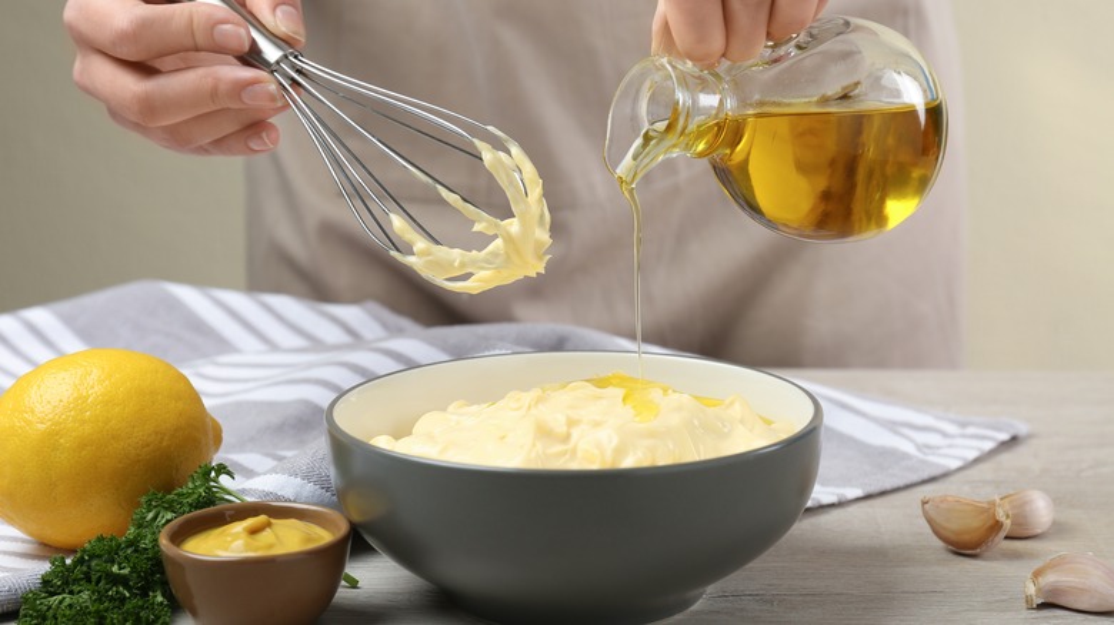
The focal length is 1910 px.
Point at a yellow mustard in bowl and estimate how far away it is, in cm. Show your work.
Position in the image: (257, 537)
Edges: (179, 545), (330, 532)
Size in pixels = √((330 − 179)² + (545 − 532)²) = 152 px
Real size ≈ 4.8 cm
Depth = focal length × real size / size in pixels = 1910 × 4.8 / 152 = 60.3 cm
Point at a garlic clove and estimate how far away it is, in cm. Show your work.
Position in the image: (966, 522)
Edges: (921, 511), (1007, 531)
Size in pixels = √((1007 − 921)² + (531 − 511)²) = 88 px
Real size ≈ 3.1 cm
Depth = focal length × real size / size in pixels = 1910 × 3.1 / 88 = 67.3 cm
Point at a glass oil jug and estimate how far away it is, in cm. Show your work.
Position in the image: (793, 129)
Edges: (610, 123), (944, 134)
Size in pixels = √((944 − 610)² + (134 − 123)²) = 334 px
Real size ≈ 11.7 cm
Depth = focal length × real size / size in pixels = 1910 × 11.7 / 334 = 66.9 cm
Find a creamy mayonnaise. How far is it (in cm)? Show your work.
Position in the image: (589, 427)
Edges: (372, 441), (791, 424)
Size in pixels = √((791 − 372)² + (441 − 424)²) = 419 px
Real size ≈ 13.5 cm
Depth = focal length × real size / size in pixels = 1910 × 13.5 / 419 = 61.5 cm
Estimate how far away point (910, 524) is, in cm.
70.0
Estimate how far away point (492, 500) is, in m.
0.571
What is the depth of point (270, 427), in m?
0.790
